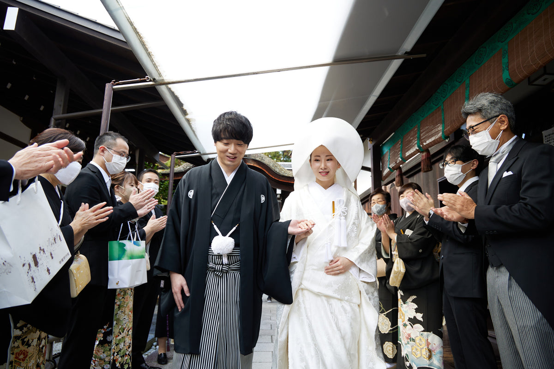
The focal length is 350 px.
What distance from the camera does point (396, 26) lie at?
136 inches

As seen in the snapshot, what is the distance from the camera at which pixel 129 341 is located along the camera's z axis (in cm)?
358

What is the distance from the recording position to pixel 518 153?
2730 mm

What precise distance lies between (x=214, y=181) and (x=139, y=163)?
24.2ft

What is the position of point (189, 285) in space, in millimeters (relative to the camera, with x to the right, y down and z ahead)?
(-621, 716, 2490)

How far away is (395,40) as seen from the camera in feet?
12.1

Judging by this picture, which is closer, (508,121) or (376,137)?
(508,121)

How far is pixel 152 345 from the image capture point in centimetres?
525

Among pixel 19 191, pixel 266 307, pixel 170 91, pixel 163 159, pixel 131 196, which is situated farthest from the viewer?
pixel 163 159

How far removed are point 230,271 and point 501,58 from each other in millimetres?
3311

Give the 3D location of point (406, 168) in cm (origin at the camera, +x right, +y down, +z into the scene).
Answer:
(255, -32, 692)

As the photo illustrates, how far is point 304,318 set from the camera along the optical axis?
2.74 m

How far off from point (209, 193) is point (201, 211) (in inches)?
6.1

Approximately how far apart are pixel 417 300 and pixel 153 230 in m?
3.07

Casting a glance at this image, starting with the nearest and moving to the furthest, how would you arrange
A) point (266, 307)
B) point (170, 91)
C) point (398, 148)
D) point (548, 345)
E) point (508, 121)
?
point (548, 345) → point (508, 121) → point (170, 91) → point (398, 148) → point (266, 307)

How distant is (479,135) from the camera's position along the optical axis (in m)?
2.95

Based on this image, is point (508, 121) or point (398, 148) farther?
point (398, 148)

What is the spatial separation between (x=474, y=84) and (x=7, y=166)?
171 inches

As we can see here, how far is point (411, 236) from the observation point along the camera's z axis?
3.81 m

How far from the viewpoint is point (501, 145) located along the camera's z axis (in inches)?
115

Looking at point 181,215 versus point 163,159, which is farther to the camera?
point 163,159

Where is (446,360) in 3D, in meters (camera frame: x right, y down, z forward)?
(2.19, 2.28, 4.54)

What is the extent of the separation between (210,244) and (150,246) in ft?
7.89
